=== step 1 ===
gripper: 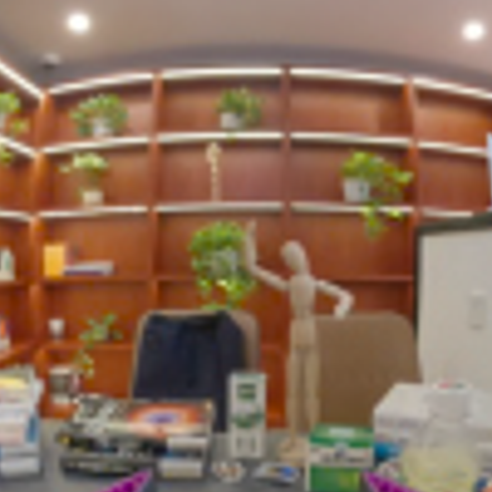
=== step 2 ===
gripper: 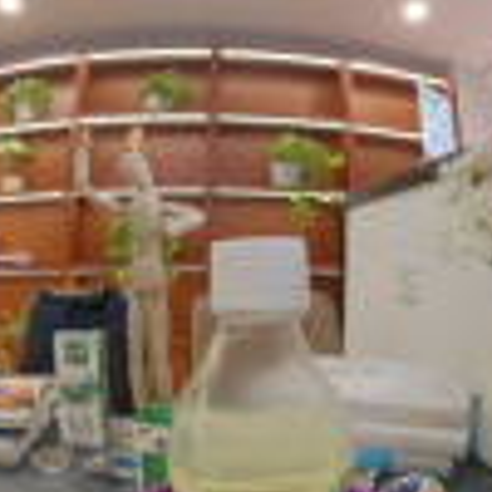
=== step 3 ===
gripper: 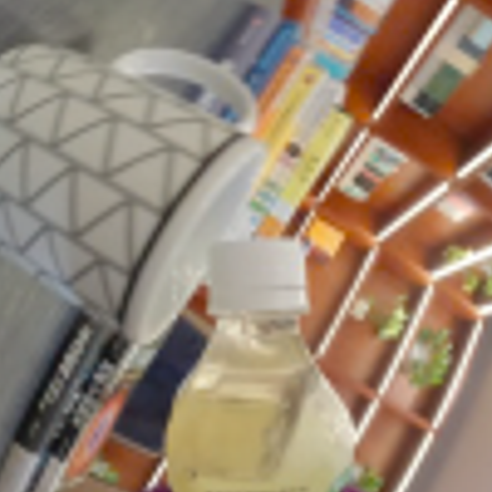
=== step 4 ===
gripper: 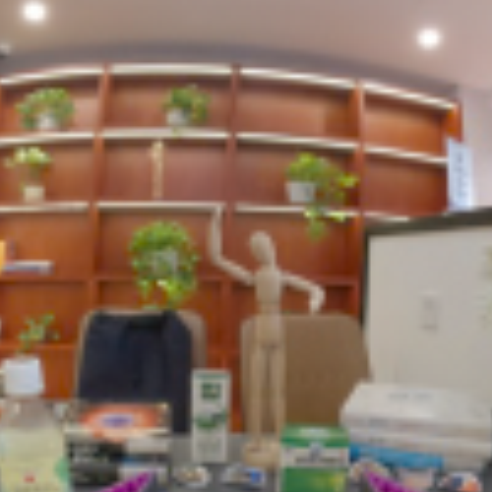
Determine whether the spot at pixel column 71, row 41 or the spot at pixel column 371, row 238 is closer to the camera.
The spot at pixel column 371, row 238

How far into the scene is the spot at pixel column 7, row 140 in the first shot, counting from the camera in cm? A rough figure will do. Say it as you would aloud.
Two hundred eighteen centimetres

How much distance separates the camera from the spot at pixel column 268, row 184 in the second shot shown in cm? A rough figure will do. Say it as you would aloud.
Two hundred fifty-four centimetres

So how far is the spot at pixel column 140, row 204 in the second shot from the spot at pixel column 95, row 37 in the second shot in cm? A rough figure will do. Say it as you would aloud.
Two hundred forty-three centimetres

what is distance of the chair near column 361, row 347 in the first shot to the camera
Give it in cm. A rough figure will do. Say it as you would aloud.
One hundred twenty-four centimetres

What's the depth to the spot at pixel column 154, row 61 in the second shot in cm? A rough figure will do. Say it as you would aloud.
Two hundred forty-four centimetres

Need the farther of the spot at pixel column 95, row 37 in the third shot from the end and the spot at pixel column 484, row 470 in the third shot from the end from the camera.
The spot at pixel column 95, row 37 in the third shot from the end

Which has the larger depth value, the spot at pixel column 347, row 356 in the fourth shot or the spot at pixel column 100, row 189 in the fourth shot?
The spot at pixel column 100, row 189 in the fourth shot

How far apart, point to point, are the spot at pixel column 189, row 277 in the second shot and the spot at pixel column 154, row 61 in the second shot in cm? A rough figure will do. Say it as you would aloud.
One hundred thirty-five centimetres

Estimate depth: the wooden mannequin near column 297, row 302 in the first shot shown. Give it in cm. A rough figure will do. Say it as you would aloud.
Sixty centimetres

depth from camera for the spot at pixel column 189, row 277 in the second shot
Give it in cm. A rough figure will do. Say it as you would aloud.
Two hundred forty centimetres

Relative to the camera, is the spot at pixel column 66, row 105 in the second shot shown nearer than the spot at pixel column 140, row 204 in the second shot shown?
No

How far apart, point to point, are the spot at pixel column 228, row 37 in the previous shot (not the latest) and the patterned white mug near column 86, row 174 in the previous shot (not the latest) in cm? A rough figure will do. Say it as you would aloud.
Twenty-four centimetres

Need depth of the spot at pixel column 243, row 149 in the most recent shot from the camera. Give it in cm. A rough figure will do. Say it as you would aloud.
Two hundred sixty-six centimetres

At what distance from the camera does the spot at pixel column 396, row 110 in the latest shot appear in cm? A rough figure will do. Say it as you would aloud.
Two hundred eighty centimetres

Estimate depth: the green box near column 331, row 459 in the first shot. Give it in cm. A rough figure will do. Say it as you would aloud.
Forty-eight centimetres

